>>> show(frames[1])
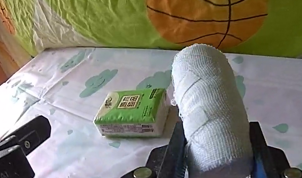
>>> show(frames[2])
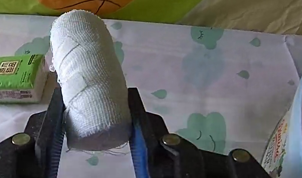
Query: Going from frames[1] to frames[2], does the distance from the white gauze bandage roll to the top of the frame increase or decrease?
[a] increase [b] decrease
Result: b
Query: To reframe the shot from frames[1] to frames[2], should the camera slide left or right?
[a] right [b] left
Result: a
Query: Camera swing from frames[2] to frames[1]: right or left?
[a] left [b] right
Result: a
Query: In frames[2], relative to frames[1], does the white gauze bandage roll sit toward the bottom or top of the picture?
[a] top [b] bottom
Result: a
